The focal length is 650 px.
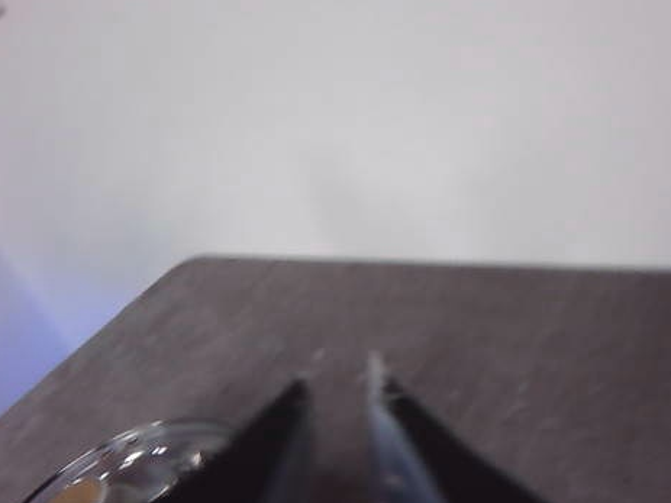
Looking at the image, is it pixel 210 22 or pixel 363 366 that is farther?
pixel 210 22

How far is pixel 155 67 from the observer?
95.4cm

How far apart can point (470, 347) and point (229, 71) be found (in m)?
0.48

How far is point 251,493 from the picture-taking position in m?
0.08

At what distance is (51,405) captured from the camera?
2.937ft

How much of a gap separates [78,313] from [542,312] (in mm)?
1161

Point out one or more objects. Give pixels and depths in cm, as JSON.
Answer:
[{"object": "lid", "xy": [123, 463], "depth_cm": 52.7}]

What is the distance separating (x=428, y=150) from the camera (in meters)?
0.79

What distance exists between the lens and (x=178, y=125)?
3.268 ft

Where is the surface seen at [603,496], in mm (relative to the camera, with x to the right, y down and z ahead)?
(213, 195, 515)

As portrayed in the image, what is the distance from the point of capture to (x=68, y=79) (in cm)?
106.8

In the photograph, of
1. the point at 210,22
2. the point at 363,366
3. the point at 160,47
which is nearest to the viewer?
the point at 363,366

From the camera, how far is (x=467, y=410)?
2.094 ft

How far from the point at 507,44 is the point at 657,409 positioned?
37.9 centimetres

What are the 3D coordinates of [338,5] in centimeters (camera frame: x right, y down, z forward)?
(0.3, -28.0, 75.0)

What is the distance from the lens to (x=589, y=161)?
691 mm

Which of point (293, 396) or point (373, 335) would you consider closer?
point (293, 396)

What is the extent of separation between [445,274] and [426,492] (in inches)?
30.69
